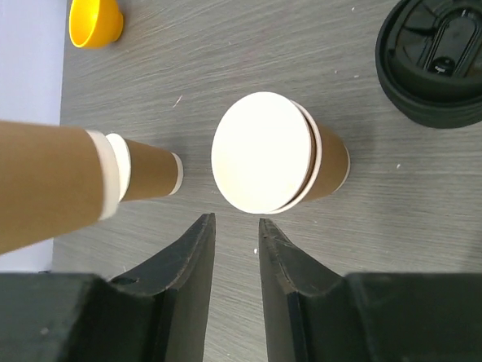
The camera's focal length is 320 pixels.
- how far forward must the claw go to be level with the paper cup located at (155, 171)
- The along-axis distance from the fingertips to the paper cup located at (155, 171) works out to 0.188 m.
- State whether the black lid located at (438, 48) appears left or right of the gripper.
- The black lid located at (438, 48) lies to the gripper's right.
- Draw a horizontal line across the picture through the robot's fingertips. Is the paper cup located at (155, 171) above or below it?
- The paper cup located at (155, 171) appears above the robot's fingertips in the picture.
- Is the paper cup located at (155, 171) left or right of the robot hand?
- With respect to the fingers, the paper cup located at (155, 171) is located on the left.
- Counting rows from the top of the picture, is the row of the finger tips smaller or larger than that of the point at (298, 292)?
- The row number is smaller for the finger tips.
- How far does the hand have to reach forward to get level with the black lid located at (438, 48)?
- In the pointing direction, the distance still to close between the jaws and the black lid located at (438, 48) is 0.106 m.
